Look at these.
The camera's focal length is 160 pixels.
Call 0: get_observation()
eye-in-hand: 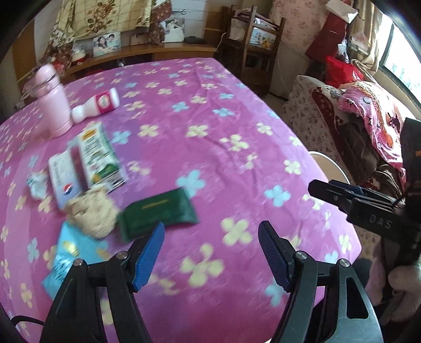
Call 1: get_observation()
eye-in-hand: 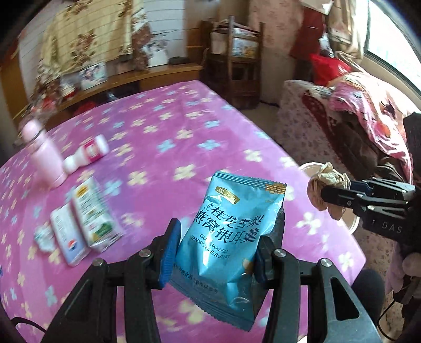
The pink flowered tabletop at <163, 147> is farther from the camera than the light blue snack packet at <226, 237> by 0.238 m.
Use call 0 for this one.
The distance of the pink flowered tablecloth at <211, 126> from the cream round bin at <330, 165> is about 0.453 m.
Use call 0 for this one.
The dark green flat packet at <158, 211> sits 0.172 m from the camera.
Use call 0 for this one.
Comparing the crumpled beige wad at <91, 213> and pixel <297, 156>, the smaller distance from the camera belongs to the crumpled beige wad at <91, 213>.
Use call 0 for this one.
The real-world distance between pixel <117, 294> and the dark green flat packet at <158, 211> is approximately 0.129 m.
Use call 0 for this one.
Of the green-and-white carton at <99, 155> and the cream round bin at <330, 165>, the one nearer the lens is the green-and-white carton.
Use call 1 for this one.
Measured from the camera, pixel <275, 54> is 1.105 m away.
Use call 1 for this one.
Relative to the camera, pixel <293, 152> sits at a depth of 0.912 m.
